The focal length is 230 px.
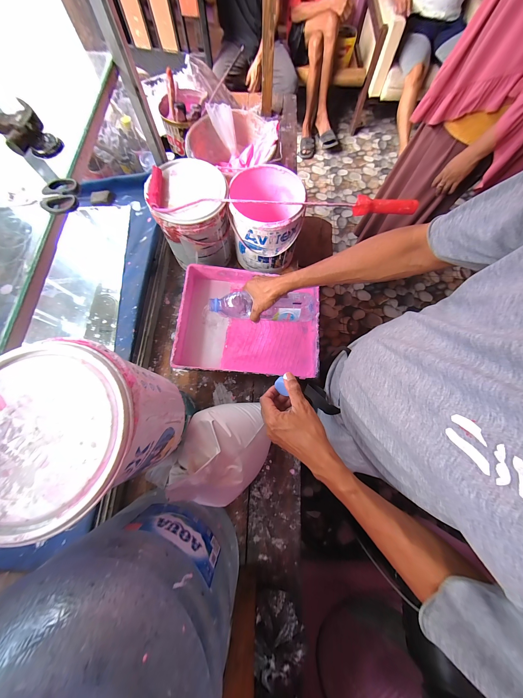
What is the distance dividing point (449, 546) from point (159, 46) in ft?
8.810

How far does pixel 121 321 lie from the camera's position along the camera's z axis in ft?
1.923

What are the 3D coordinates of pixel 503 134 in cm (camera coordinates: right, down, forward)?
(68.5, -60.6, 63.8)

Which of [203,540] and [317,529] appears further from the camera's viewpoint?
[317,529]

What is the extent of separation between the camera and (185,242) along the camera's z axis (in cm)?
54.5

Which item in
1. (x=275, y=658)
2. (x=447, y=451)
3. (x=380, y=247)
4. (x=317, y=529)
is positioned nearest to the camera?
(x=447, y=451)

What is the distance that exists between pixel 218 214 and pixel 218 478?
1.799 ft

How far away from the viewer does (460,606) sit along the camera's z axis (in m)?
0.211

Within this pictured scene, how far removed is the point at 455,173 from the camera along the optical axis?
0.760 metres

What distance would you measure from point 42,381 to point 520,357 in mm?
420

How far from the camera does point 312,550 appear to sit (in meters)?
1.116

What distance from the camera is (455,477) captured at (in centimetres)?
18.3

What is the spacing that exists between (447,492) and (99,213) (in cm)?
101.1

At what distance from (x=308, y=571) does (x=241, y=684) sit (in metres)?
1.035

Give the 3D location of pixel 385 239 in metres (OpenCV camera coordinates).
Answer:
(0.191, -0.168, 0.346)

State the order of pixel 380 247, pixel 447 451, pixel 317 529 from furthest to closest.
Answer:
pixel 317 529 → pixel 380 247 → pixel 447 451

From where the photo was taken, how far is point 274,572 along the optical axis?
1.620ft

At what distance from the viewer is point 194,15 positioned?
130.1 cm

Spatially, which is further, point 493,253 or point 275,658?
point 275,658

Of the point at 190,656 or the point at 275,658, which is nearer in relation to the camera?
the point at 190,656

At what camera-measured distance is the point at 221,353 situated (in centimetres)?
58.5

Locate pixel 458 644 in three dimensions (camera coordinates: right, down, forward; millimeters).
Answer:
(164, 245, 187)

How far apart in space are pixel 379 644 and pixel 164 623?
57.5cm
